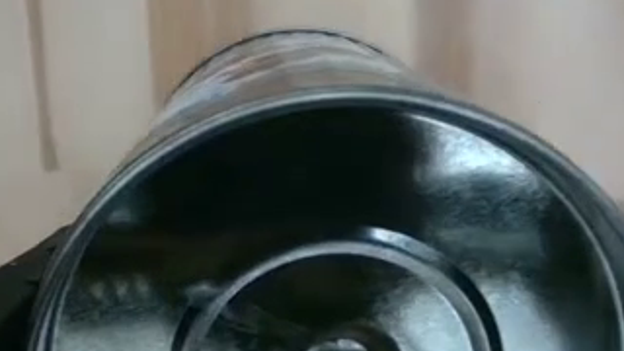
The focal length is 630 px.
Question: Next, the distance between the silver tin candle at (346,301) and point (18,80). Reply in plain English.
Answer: Roughly 188 mm in a straight line.

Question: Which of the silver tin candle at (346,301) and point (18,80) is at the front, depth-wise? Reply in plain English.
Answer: It looks like the silver tin candle at (346,301) is nearer.

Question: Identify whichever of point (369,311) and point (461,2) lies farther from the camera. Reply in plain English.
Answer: Point (461,2) is deeper.

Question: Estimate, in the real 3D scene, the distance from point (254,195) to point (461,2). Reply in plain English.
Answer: ~165 mm

